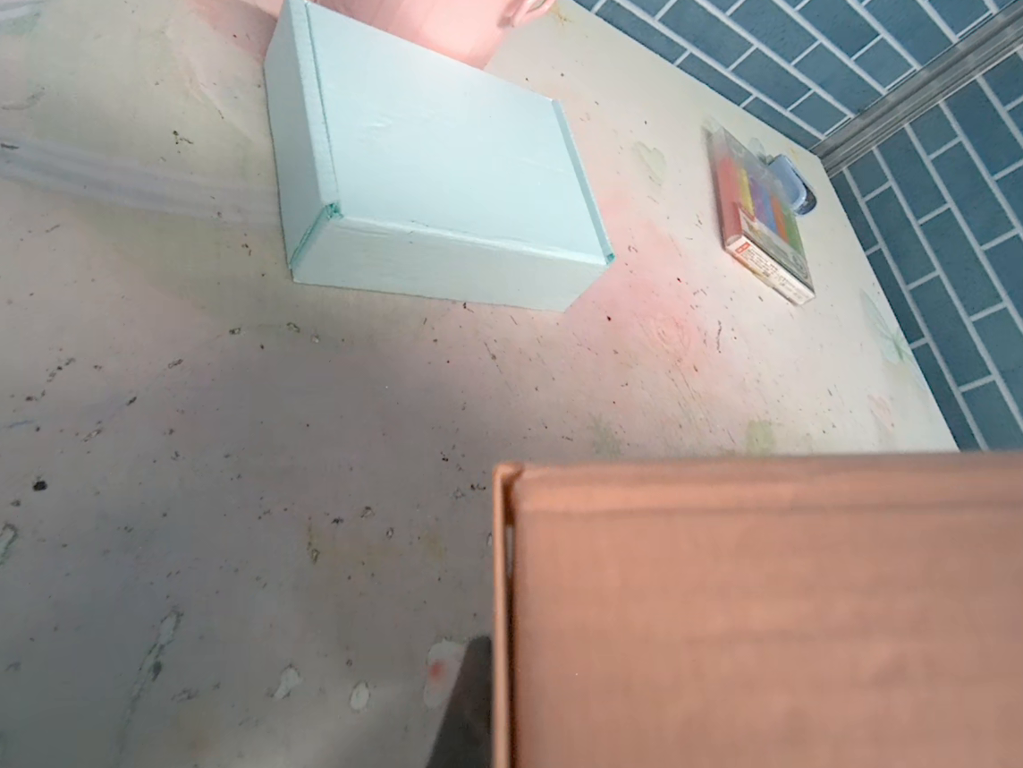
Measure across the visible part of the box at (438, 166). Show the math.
Real size: about 11.1 cm
Opposite edges: (424, 295), (451, 59)
Size in pixels = sqrt((451 - 424)^2 + (295 - 59)^2) = 238 px
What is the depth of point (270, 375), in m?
0.219
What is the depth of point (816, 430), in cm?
45.6
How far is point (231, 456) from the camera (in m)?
0.199
